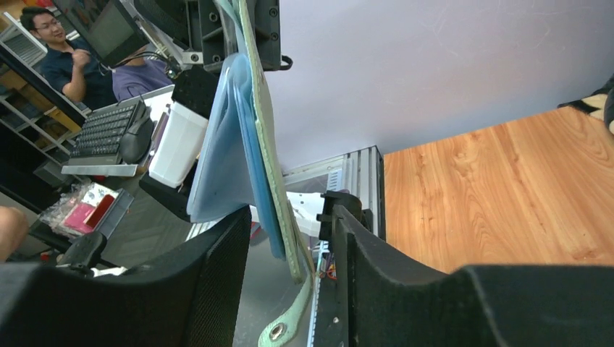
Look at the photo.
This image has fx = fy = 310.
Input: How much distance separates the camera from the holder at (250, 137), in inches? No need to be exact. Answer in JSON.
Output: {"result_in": 5}
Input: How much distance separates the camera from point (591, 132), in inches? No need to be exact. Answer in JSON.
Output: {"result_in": 22}
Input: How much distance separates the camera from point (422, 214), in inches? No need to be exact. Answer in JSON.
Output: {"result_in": 24}
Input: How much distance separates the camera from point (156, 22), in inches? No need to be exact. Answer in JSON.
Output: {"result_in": 13}
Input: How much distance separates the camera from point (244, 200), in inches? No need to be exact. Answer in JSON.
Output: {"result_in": 5}
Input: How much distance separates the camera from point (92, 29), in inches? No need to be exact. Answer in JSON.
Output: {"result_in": 25}
